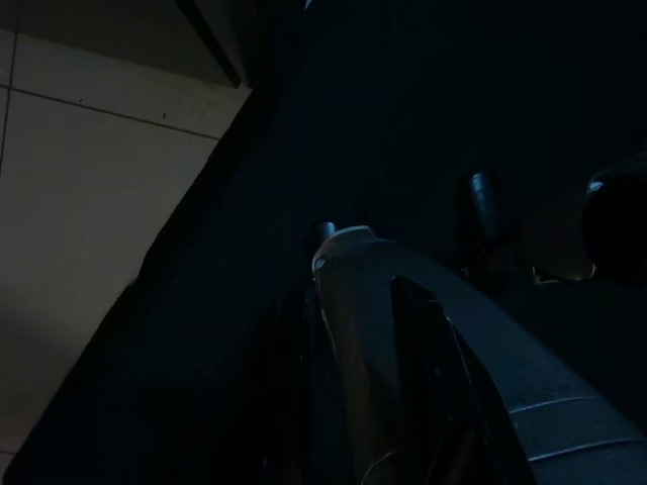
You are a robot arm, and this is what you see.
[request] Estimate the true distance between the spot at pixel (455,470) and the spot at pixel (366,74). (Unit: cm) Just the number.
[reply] 63.9
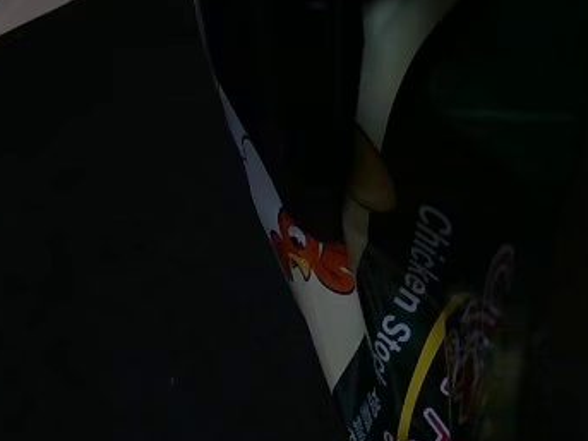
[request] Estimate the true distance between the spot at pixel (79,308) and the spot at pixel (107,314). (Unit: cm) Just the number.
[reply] 2.0
